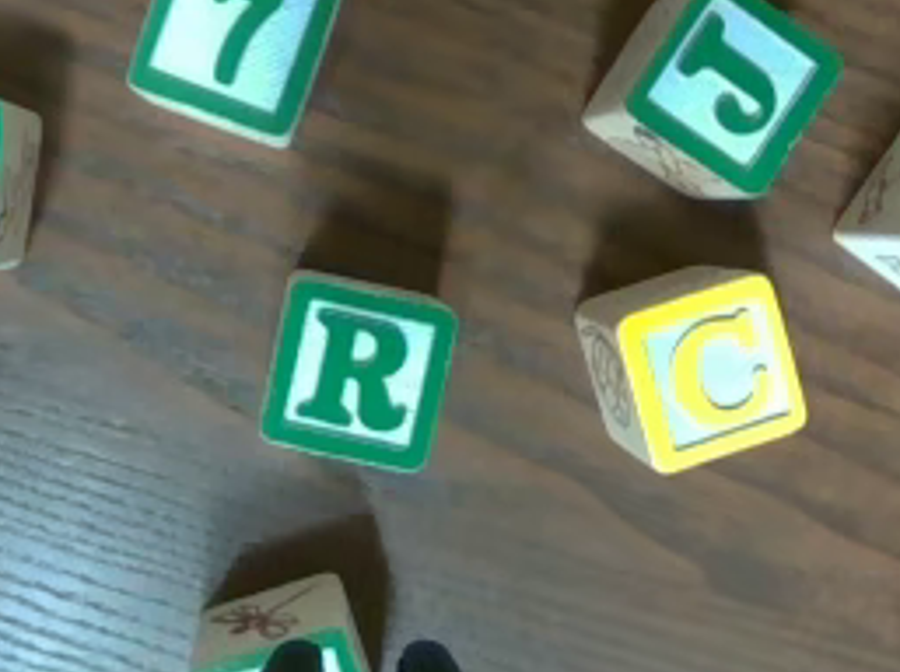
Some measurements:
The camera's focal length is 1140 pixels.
Horizontally in the camera view, the space between the yellow block at column 702, row 337 and the green-framed cube at column 236, row 40 lies on which side of the yellow block at column 702, row 337, left or right?
1) right
2) left
2)

A vertical partition drawn in the image halfway between the green-framed cube at column 236, row 40 and the yellow block at column 702, row 337 splits the picture in two. Which part holds the green-framed cube at column 236, row 40: right or left?
1) left
2) right
1)

